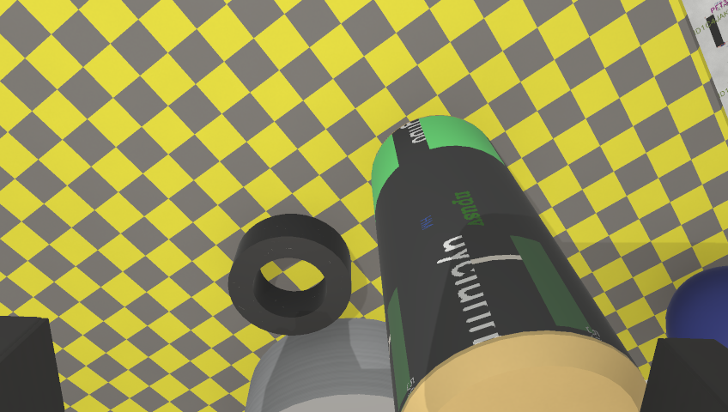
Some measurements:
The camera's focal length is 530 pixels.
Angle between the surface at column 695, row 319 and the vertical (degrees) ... 12
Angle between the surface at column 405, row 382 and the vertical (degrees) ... 0
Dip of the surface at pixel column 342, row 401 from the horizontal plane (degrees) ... 0
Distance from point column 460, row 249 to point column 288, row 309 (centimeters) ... 13.3
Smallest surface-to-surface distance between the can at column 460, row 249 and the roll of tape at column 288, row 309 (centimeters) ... 2.4
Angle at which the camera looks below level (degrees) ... 61
